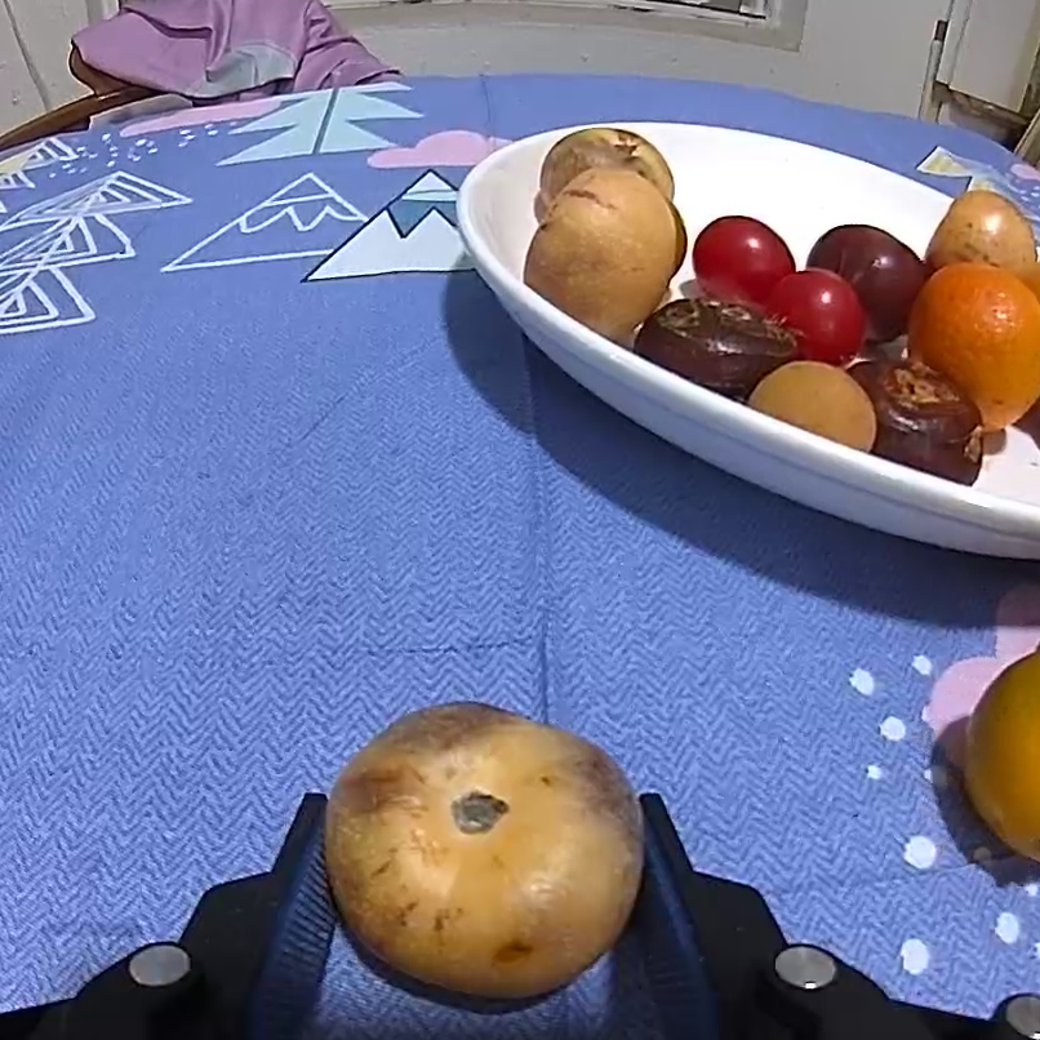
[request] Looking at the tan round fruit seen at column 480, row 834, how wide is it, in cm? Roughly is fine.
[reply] 4
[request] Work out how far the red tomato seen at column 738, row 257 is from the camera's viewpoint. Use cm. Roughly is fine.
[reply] 21
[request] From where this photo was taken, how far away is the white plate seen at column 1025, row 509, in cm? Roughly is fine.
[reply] 13
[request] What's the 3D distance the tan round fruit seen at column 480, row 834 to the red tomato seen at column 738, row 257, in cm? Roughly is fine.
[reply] 19
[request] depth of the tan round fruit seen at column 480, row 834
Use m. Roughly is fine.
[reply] 0.10
